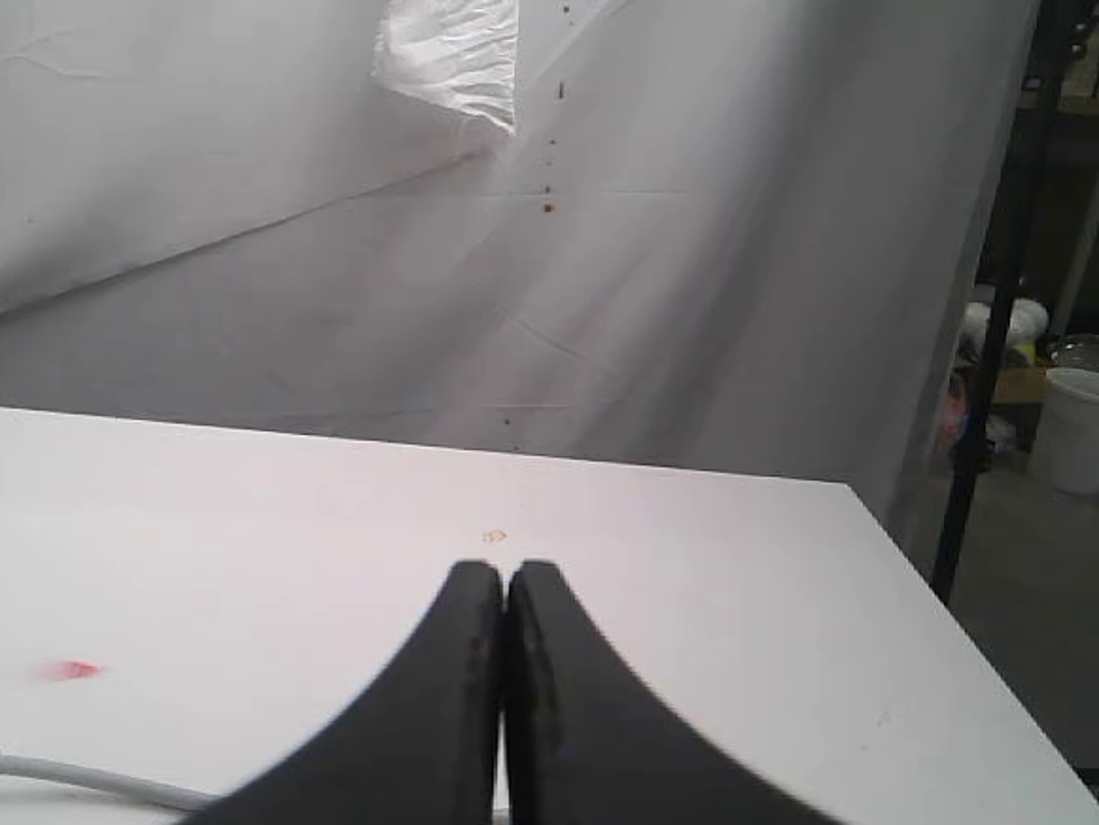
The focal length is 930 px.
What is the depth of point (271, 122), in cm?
93.8
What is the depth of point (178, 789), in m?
0.376
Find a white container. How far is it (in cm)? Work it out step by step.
Location: (1071, 426)
Opposite edges: (1064, 368), (1064, 491)
Size in the image = 491 - 368 = 123 px
True size: about 32.9 cm
Distance from the camera = focal length * true size / size in the image = 930 * 32.9 / 123 = 248.8 cm
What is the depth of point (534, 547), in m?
0.586
